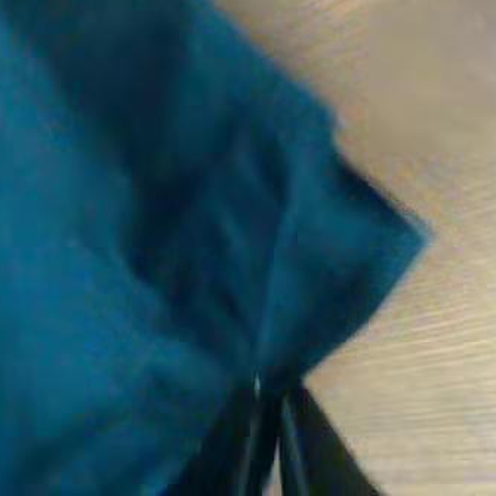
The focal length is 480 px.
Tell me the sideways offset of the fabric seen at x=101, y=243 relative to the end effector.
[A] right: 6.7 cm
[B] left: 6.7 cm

B

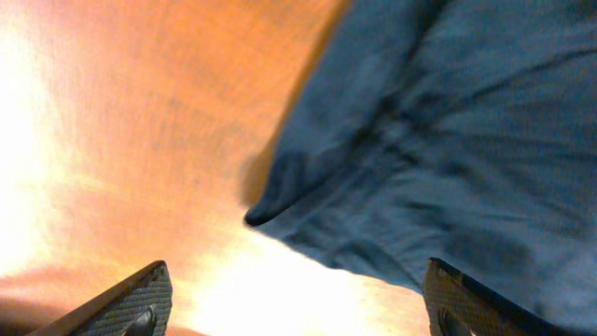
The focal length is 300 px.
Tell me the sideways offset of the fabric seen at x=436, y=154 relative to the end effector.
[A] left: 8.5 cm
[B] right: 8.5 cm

B

